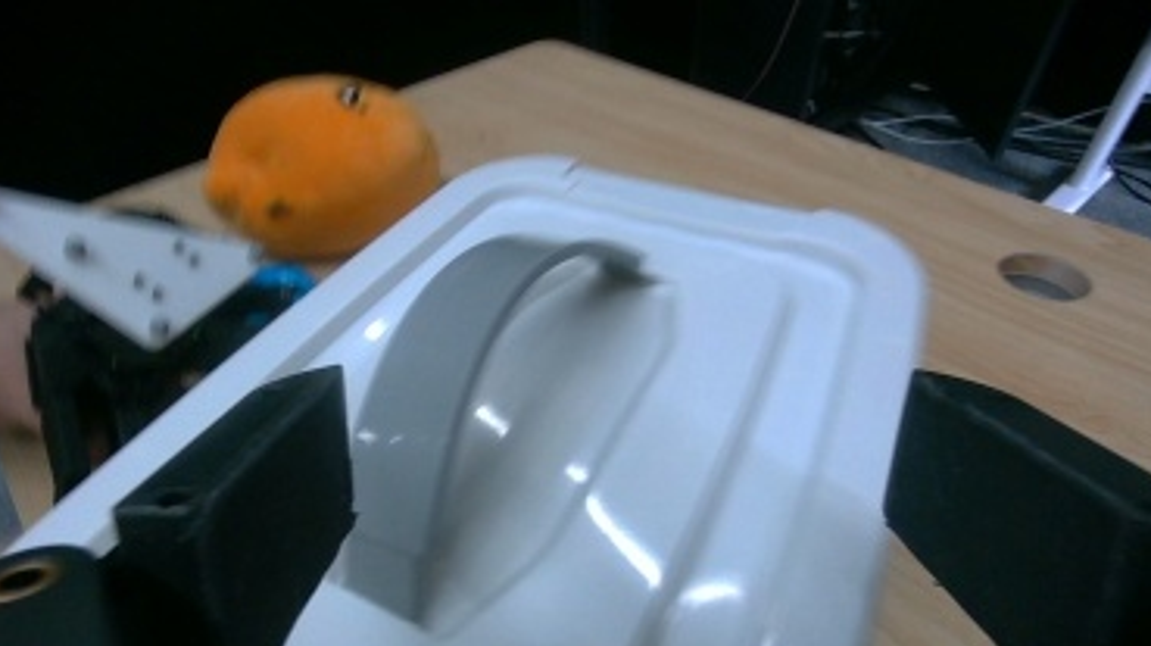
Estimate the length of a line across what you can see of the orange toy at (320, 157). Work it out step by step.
Physical size ≈ 13.2 cm
Edges: (231, 226), (399, 97)
Size in pixels = √((399 - 231)² + (226 - 97)²) = 212 px
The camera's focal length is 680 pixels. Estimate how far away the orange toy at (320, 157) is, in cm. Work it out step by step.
Distance = focal length · physical size / size in pixels = 680 · 13.2 / 212 = 42.3 cm
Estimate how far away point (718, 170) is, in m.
0.52
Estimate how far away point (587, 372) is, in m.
0.18
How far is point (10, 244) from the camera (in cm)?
21.0
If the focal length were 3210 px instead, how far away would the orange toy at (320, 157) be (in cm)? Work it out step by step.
Distance = focal length · physical size / size in pixels = 3210 · 13.2 / 212 = 199.9 cm
